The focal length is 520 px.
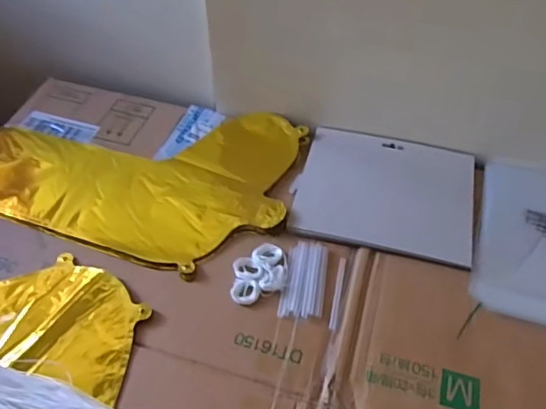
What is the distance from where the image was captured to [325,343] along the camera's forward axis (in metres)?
0.484

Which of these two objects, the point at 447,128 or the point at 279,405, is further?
the point at 447,128

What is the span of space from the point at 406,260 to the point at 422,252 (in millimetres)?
18

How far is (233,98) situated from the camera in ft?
2.318

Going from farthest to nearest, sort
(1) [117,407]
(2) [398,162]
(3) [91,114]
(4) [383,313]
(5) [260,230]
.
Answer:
(3) [91,114]
(2) [398,162]
(5) [260,230]
(4) [383,313]
(1) [117,407]

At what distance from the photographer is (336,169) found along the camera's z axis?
0.618 m

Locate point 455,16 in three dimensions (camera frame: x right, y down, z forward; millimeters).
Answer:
(227, -233, 647)

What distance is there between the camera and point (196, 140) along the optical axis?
652mm

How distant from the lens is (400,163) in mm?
622

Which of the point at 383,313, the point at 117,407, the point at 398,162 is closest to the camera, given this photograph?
the point at 117,407

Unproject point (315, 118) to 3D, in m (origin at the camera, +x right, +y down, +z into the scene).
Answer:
(0.060, -0.121, 0.735)

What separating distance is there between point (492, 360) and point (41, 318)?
41.9 centimetres

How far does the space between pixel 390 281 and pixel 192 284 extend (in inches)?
7.85

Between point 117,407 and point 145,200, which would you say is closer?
point 117,407

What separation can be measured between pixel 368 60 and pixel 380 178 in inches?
7.38

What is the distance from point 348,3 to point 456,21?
0.448 ft

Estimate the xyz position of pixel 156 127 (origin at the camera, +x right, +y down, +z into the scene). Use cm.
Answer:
(-15.0, -10.0, 67.1)

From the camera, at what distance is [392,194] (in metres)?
0.594

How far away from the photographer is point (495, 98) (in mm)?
653

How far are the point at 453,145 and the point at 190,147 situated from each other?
0.345 metres

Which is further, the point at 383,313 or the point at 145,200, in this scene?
the point at 145,200

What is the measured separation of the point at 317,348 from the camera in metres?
0.481

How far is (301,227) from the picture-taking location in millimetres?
561
